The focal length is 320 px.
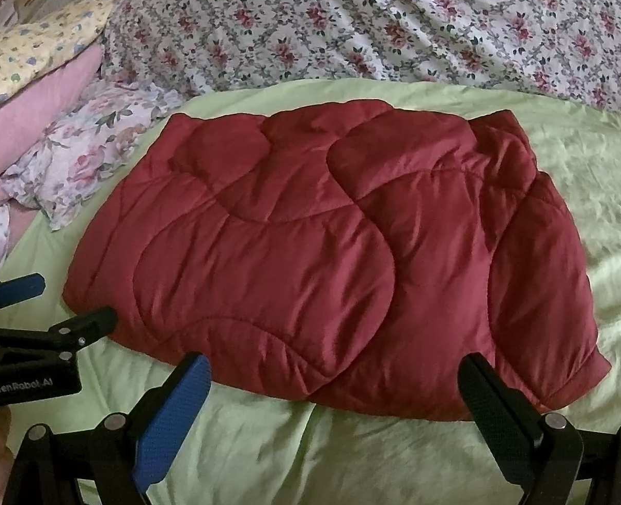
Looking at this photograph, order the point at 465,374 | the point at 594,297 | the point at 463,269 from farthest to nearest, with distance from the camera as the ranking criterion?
1. the point at 594,297
2. the point at 463,269
3. the point at 465,374

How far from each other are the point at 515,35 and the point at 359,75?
1.050ft

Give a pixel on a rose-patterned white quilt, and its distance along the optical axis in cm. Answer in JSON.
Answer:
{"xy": [377, 24], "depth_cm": 45.2}

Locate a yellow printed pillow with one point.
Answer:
(10, 61)

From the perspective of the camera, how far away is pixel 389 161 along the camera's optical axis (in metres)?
0.238

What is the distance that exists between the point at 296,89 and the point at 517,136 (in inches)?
16.92

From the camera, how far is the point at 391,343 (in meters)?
0.168

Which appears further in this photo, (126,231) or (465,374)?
(126,231)

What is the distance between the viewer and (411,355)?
0.532 ft

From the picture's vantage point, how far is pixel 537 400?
0.136m

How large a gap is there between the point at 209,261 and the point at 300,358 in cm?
9.4

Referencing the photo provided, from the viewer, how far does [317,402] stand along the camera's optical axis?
0.660 ft

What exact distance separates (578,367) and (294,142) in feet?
0.968

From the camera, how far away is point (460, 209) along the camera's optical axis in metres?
0.200

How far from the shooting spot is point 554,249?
16.6 cm

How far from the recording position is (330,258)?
197 mm

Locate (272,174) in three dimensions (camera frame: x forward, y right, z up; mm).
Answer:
(258, -32, 64)

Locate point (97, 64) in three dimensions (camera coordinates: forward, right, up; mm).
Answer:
(579, -561, 488)

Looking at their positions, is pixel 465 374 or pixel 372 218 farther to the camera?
pixel 372 218
